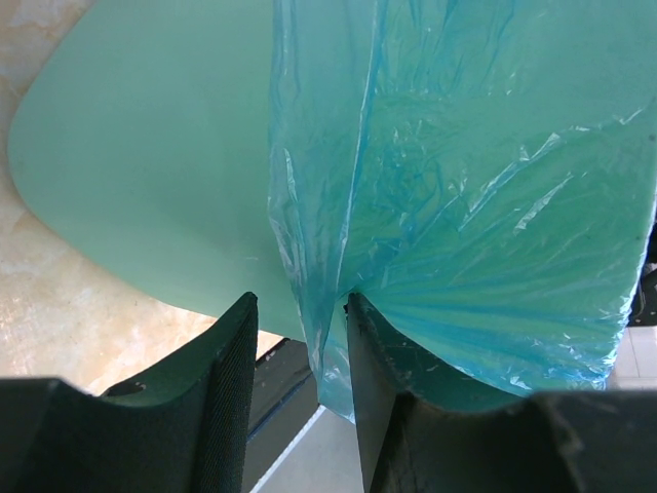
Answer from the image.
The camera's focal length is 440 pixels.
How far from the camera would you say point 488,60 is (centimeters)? 12.6 centimeters.
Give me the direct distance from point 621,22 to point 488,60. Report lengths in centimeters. 3.4 centimeters.
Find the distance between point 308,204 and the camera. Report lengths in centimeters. 13.6 centimeters.
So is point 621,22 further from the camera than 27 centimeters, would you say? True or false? False.
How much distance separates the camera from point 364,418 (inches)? 4.1 inches.
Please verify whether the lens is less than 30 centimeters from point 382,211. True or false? True.
